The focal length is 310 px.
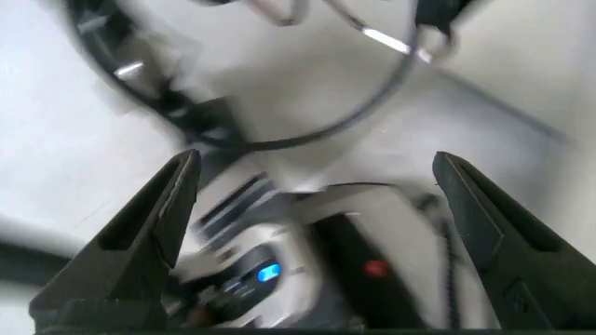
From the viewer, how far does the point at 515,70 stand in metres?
0.609

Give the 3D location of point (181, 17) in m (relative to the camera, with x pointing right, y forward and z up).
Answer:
(-0.231, 0.613, 0.298)

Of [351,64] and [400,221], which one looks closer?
[400,221]

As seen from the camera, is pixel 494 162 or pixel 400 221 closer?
pixel 400 221

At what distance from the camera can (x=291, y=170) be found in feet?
3.240

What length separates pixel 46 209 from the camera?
730mm

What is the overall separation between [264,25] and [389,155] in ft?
1.623

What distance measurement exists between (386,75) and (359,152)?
24.0cm

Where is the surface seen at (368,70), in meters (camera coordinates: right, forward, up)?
(0.194, 0.827, 0.258)

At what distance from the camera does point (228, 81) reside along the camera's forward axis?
0.729m

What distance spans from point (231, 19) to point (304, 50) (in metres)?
0.183

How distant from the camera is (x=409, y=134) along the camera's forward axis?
890 millimetres

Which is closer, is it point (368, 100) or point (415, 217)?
point (415, 217)

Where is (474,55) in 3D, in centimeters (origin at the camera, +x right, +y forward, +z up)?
(40.5, 69.2, 25.1)

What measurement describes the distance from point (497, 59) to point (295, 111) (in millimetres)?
476

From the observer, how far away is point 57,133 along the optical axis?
689 mm

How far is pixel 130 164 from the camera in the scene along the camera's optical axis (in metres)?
0.740

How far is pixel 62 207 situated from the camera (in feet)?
2.412

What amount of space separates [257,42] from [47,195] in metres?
0.615

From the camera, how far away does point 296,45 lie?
719mm

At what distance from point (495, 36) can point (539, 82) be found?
121 millimetres
